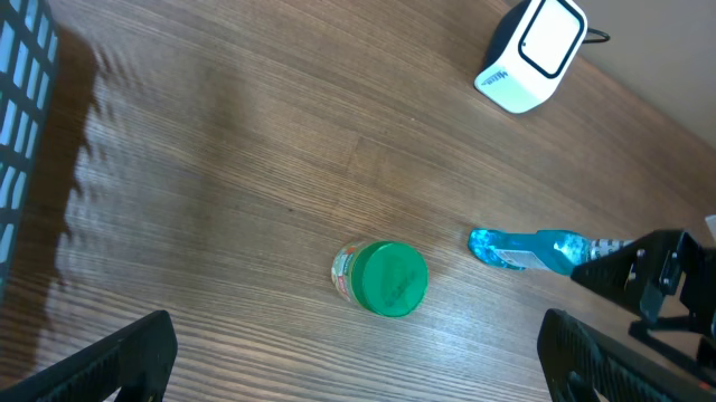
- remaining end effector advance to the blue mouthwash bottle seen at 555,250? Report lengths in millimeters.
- 208 millimeters
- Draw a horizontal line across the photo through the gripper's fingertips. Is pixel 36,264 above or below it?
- above
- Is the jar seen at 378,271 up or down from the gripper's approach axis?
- down
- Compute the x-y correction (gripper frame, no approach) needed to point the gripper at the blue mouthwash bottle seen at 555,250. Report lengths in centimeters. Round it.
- right by 18 centimeters / down by 11 centimeters
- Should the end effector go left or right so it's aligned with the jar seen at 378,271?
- right
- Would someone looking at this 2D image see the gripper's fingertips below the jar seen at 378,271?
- yes
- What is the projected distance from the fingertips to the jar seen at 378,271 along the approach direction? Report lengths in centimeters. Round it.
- 18 centimeters
